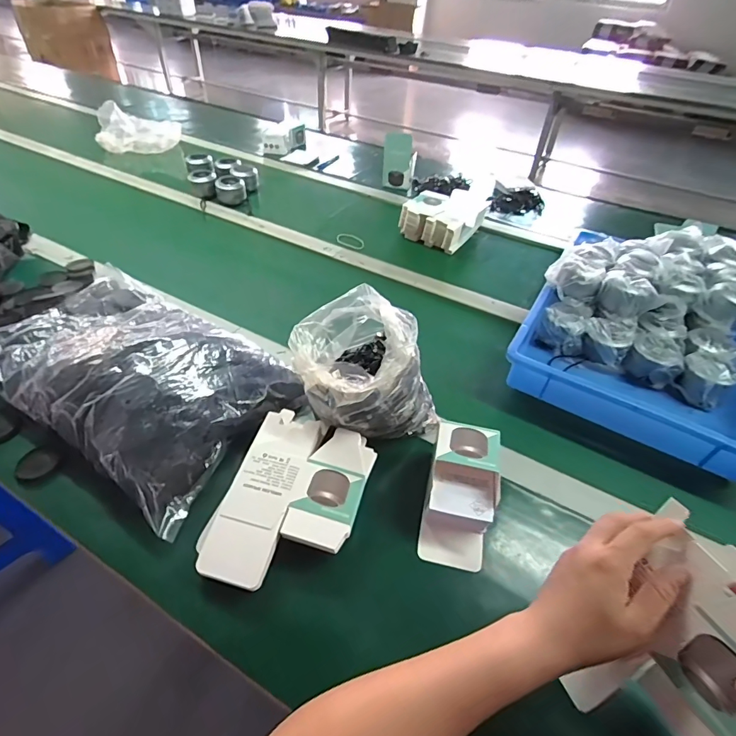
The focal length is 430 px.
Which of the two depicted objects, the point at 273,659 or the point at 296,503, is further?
the point at 296,503

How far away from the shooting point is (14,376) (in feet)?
1.999

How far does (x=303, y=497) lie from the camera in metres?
0.498

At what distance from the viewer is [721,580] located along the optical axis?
342mm

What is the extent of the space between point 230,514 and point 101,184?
119.1 cm

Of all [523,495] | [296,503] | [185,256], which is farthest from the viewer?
[185,256]

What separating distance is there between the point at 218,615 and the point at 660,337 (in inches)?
28.36

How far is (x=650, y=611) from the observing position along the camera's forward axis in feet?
1.112

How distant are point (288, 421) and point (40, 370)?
355 millimetres

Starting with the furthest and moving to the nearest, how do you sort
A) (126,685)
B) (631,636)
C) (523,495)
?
(126,685) → (523,495) → (631,636)

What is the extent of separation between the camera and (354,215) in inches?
44.74

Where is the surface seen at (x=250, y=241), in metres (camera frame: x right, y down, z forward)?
(-0.278, -0.299, 1.019)

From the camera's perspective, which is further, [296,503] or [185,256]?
[185,256]

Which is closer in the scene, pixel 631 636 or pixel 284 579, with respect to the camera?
pixel 631 636

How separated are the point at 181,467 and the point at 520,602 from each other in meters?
0.420

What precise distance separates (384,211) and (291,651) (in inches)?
39.57

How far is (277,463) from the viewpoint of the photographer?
1.717ft

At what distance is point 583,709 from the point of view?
39.0 cm

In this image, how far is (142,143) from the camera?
1396 mm

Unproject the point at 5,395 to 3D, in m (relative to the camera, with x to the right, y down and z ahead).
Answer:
(-0.513, 0.039, 0.610)

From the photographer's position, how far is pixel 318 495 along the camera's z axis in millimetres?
499

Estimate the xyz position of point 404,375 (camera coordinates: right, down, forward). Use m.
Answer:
(0.046, 0.009, 0.546)

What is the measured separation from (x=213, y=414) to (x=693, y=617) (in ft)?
1.713
